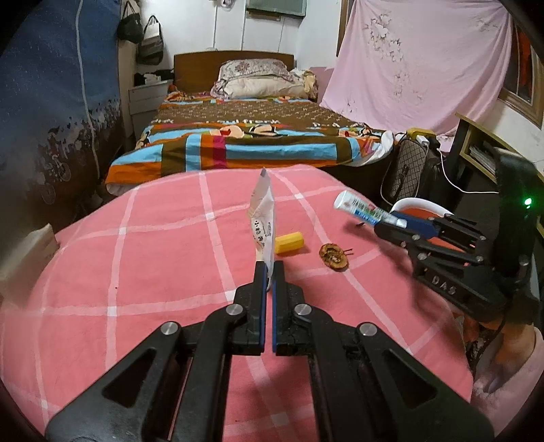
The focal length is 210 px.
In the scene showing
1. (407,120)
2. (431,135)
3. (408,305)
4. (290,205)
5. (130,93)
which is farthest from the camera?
(130,93)

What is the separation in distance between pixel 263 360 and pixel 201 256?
0.349 feet

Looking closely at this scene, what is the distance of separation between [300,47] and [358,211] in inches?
107.43

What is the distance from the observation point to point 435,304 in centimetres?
14.5

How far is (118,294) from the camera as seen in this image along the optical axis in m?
0.137

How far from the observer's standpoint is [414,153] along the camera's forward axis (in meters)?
0.717

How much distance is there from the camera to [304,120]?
1135mm

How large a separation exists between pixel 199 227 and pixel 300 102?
178.5cm

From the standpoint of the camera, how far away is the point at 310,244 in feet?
0.654

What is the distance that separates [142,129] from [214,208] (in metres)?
2.090

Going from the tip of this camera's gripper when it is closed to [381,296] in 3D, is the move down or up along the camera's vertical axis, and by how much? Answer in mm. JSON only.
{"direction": "down", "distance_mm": 35}

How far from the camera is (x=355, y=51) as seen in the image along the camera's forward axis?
1.189 metres

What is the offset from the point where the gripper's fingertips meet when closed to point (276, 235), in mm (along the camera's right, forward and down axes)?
(8, 73, -17)

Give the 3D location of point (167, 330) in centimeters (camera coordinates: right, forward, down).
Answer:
(-3.7, 6.2, 4.2)

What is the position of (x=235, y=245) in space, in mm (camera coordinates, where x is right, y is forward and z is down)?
(-31, 193, 27)

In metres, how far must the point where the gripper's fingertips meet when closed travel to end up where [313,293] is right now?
0.051

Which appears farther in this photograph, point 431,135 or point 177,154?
point 431,135

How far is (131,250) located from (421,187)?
0.968 m

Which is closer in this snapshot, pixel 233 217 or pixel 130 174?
pixel 233 217

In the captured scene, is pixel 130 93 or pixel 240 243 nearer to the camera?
pixel 240 243

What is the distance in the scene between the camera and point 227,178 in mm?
281

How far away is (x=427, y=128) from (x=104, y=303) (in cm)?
141.9

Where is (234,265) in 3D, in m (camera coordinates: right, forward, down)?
(-0.029, 0.176, 0.042)

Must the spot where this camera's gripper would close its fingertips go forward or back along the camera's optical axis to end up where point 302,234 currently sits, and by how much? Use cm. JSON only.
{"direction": "forward", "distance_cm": 6.1}

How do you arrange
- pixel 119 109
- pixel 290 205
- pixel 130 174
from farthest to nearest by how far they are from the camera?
pixel 119 109, pixel 130 174, pixel 290 205

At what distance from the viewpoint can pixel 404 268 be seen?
180 millimetres

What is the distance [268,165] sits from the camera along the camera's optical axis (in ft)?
2.136
